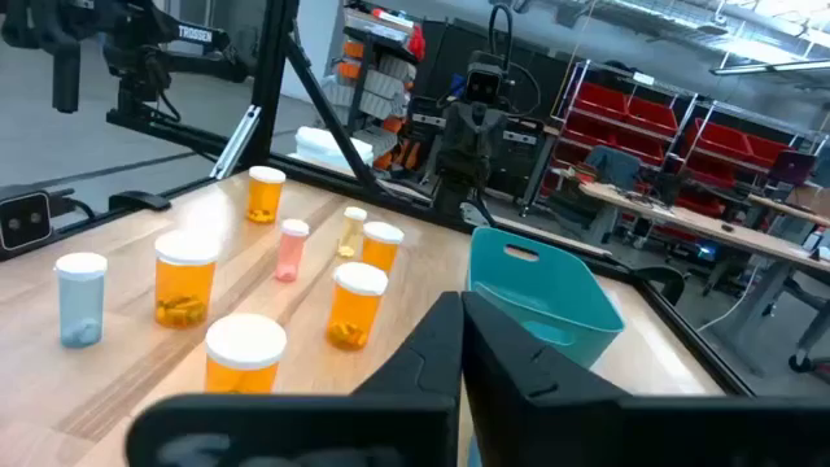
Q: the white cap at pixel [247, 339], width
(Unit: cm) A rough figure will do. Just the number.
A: 4
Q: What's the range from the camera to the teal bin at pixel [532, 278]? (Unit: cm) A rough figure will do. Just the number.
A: 55
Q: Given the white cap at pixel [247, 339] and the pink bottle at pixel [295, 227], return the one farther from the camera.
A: pink bottle
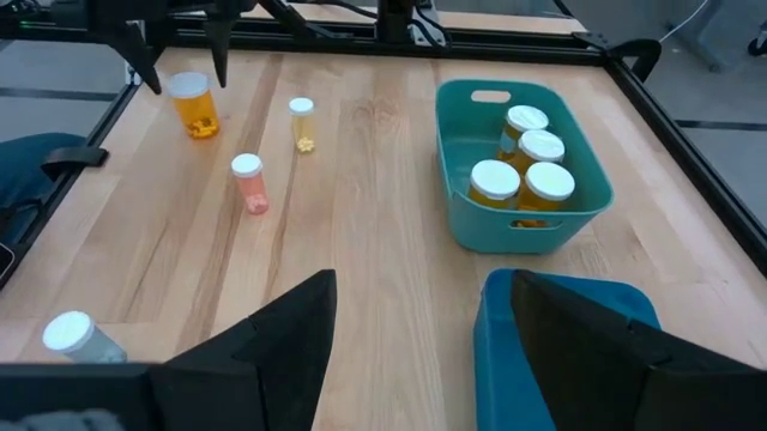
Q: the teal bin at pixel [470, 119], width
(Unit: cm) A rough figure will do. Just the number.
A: 17
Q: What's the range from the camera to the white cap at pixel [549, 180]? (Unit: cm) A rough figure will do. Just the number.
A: 36
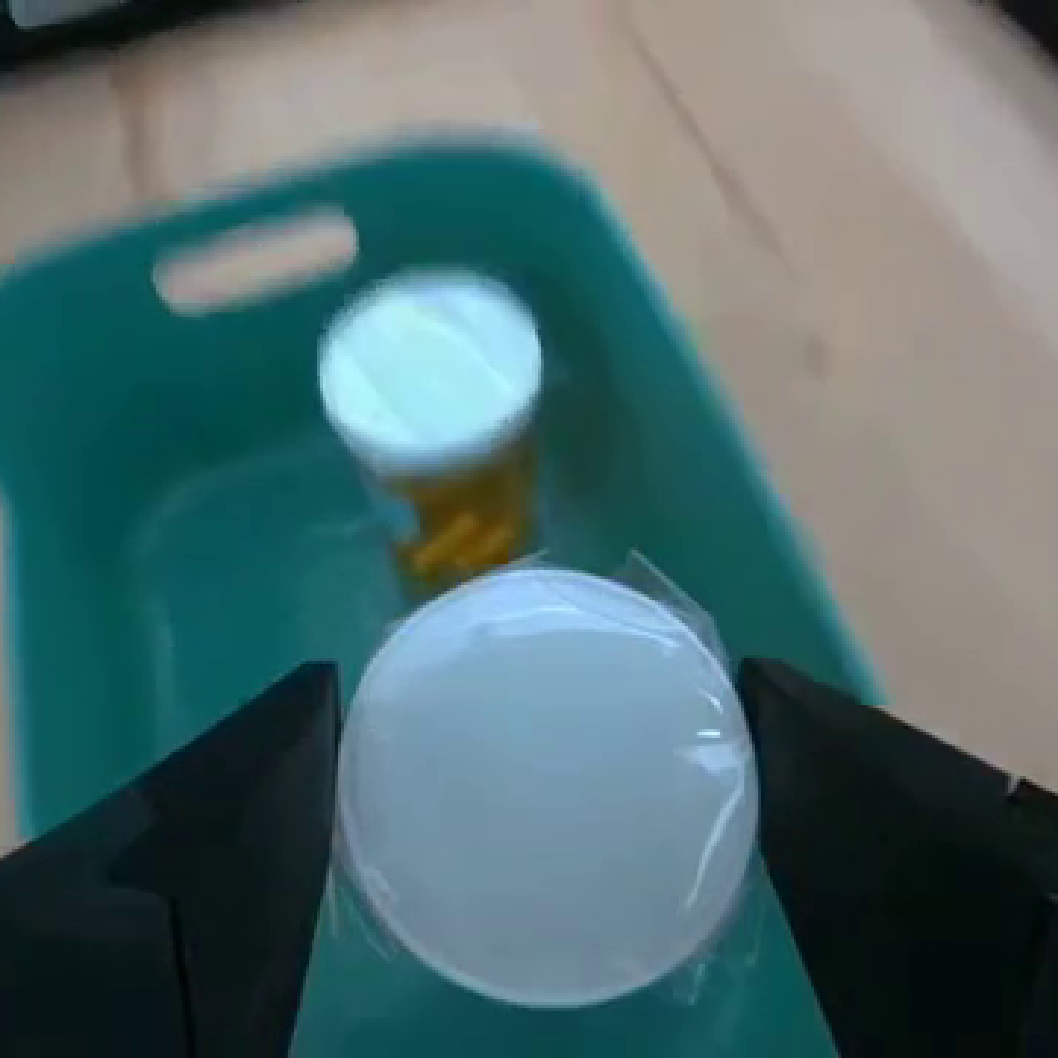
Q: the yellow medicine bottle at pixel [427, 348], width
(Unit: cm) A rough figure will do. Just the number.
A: 4
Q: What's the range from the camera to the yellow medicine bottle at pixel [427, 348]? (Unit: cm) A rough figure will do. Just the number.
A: 19
